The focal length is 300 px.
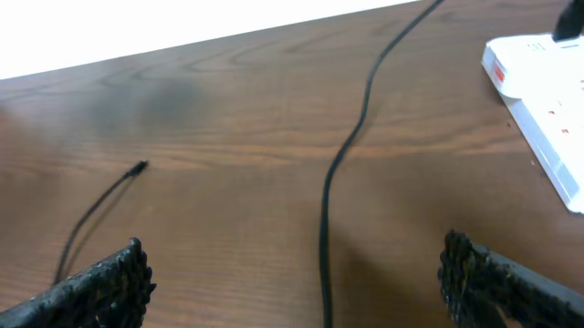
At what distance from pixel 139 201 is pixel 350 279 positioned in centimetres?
24.3

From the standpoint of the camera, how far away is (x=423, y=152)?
0.267m

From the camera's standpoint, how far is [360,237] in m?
0.230

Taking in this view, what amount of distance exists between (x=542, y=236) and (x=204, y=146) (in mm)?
326

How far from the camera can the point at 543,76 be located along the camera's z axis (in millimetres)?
235

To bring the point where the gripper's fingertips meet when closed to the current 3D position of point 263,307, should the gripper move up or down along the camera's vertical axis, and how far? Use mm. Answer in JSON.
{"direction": "down", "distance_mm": 70}

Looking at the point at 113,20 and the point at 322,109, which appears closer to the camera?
the point at 322,109

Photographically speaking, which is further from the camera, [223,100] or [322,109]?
[223,100]

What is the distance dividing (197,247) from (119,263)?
0.629 ft

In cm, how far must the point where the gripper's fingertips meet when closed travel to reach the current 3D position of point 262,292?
14.3

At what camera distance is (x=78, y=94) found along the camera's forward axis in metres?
0.587

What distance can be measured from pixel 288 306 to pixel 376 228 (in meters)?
0.088

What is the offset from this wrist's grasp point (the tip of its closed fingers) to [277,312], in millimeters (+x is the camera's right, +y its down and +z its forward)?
(-8, 72, 114)

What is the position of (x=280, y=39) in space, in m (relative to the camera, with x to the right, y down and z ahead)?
(-0.015, -0.210, 0.503)

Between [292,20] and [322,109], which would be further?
[292,20]

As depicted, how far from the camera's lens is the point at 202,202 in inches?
11.83

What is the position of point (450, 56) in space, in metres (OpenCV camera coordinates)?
(0.191, -0.127, 0.349)

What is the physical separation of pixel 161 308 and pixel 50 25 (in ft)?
2.222

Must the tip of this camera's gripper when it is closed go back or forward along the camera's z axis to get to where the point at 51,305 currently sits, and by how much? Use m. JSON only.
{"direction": "back", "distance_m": 0.033}

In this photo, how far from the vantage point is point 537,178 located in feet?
0.731

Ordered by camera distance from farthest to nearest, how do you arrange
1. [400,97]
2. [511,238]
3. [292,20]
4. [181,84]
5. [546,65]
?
[292,20]
[181,84]
[400,97]
[546,65]
[511,238]

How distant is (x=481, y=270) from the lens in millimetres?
75

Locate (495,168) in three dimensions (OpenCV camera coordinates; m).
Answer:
(0.167, 0.004, 0.237)

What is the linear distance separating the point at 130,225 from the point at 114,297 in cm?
25.9

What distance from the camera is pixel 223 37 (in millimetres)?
578

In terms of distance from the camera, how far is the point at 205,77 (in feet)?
1.584

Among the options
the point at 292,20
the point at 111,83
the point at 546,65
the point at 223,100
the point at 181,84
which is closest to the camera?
the point at 546,65
